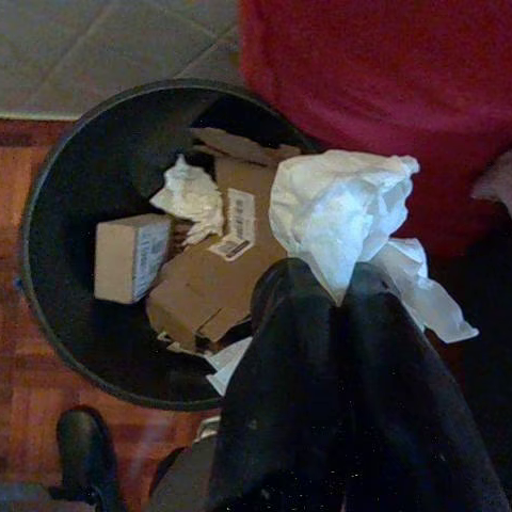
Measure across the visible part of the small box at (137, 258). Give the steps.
True span ≈ 8.3 cm
Opposite edges: (95, 257), (166, 260)
Span in the image = √((166 − 95)² + (260 − 257)²) = 71 px
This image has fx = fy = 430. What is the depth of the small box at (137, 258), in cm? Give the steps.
Depth = focal length × true span / span in the image = 430 × 8.3 / 71 = 50.3 cm
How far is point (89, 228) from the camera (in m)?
0.45
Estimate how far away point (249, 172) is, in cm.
49.4
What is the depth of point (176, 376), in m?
0.43
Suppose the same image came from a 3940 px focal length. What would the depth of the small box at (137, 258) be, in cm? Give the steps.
Depth = focal length × true span / span in the image = 3940 × 8.3 / 71 = 460.6 cm
